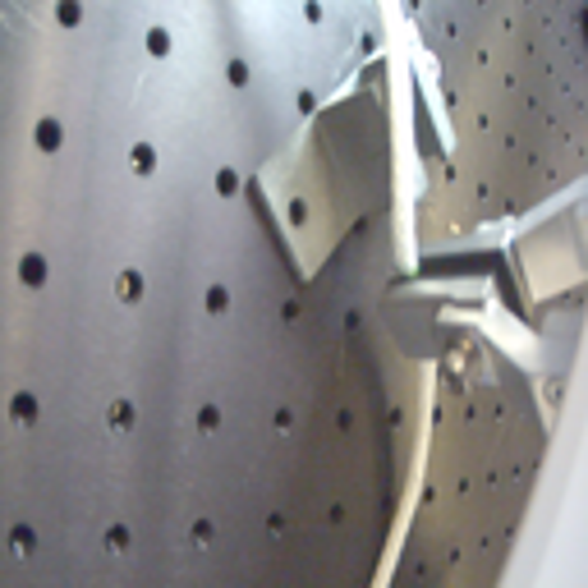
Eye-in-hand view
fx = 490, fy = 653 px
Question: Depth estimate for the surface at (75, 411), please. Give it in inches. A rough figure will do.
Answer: 4

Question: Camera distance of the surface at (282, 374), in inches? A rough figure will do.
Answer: 6

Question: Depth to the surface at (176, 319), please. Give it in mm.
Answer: 127

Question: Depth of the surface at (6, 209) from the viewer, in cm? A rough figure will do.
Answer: 10

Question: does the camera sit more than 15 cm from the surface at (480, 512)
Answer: Yep.

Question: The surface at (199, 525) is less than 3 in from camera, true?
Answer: Nope.

